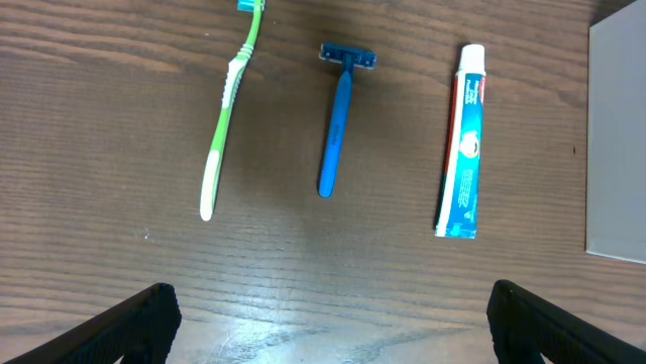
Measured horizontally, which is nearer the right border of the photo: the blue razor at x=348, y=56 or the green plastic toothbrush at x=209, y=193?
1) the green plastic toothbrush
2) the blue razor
2
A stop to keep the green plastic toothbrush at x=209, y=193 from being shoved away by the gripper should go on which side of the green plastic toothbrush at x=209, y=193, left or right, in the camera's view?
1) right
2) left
2
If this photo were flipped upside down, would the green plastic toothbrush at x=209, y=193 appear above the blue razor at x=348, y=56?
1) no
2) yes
2
